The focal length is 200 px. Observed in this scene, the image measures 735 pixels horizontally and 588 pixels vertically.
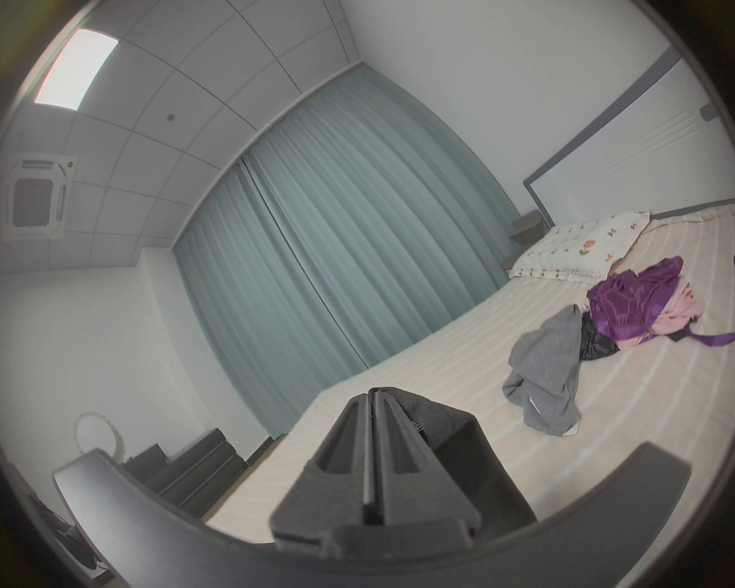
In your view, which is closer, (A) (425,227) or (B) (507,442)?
(B) (507,442)

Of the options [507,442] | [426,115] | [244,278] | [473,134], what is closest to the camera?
[507,442]

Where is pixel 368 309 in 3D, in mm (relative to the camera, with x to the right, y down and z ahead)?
(14, 119, 1528)

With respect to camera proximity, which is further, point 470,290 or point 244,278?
point 244,278

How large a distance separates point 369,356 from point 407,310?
483 mm

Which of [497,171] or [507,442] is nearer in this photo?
[507,442]

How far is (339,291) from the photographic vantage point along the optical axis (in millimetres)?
1562

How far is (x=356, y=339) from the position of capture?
1.569m

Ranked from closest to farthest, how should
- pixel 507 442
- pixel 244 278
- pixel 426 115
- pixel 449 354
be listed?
pixel 507 442
pixel 449 354
pixel 426 115
pixel 244 278

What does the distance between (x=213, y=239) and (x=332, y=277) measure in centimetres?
155.4

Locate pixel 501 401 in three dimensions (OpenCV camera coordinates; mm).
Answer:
(314, 249, 374)

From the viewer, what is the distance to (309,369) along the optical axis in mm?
1685

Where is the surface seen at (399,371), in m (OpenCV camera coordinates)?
(0.161, 0.379, 0.927)

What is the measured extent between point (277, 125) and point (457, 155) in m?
1.800

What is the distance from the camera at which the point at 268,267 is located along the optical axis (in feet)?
5.526

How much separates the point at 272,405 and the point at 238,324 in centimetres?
94.8

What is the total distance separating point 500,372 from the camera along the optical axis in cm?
46.7

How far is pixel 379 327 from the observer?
1524 mm

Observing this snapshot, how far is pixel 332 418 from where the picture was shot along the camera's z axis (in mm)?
850

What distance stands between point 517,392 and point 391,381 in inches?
23.94

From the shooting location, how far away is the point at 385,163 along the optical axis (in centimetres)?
140.2

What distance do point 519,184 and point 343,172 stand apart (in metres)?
1.335

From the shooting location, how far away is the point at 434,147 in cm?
132.3
